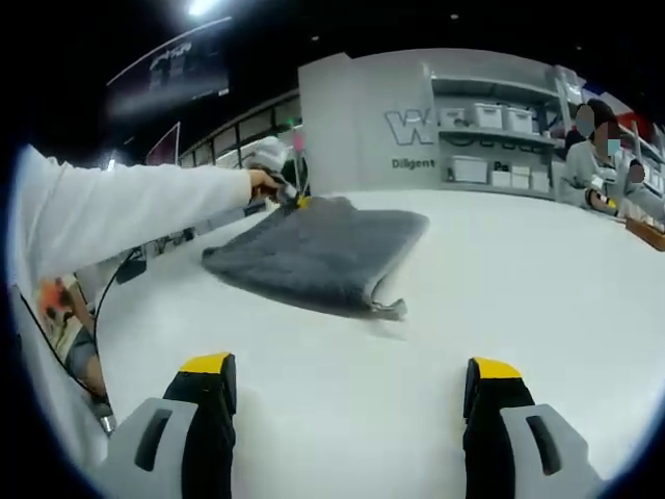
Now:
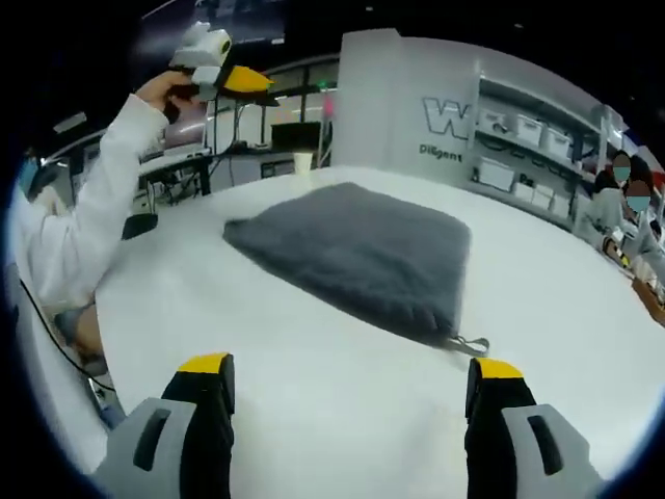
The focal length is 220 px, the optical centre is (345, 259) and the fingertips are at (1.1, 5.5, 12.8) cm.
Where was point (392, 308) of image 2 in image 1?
[325, 290]
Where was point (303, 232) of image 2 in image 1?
[264, 246]
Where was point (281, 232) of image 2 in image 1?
[246, 251]
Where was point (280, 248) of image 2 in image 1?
[244, 264]
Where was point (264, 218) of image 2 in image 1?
[233, 244]
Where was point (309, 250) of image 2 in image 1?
[267, 259]
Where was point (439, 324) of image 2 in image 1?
[353, 294]
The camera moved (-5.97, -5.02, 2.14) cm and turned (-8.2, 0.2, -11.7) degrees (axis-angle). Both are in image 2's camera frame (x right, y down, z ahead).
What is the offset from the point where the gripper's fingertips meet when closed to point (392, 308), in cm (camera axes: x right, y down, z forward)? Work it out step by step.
Match in image 1: (325, 290)
Lens distortion: small
Corrected for the turn = (325, 290) rotated by (8.2, -0.2, 11.7) degrees = (322, 254)
Shift in x = 322 − 392 = -70 px
Pixels from centre = 322 − 345 = -23 px
Depth = (focal length × move right − pixels from centre × move ahead) ÷ shift = (220 × (-5.97) − (-23) × 2.14) ÷ (-70) = (-1313.4 − (-49.22)) ÷ (-70) = -1264.18 ÷ (-70) = 18.1 cm
Right of the camera ≈ 4.0 cm
Down from the camera ≈ 4.2 cm
From the fingertips = (right, down, depth) − fingertips = (4.0, 4.2, 18.1) − (1.1, 5.5, 12.8) = (2.9, -1.3, 5.3) cm
Between the fingers? no
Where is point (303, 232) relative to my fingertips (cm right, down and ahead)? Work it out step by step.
Match in image 1: (264, 246)
Lens distortion: too large to triangulate
Depth ≈ 29.4 cm
Right of the camera = (x − centre x) × depth ÷ focal length = (303 − 345) × 29.4 ÷ 220 = -5.6 cm
Down from the camera = (y − centre y) × depth ÷ focal length = (232 − 259) × 29.4 ÷ 220 = -3.6 cm
From the fingertips = (right, down, depth) − fingertips = (-5.6, -3.6, 29.4) − (1.1, 5.5, 12.8) = (-6.7, -9.1, 16.6) cm
Between the fingers? no
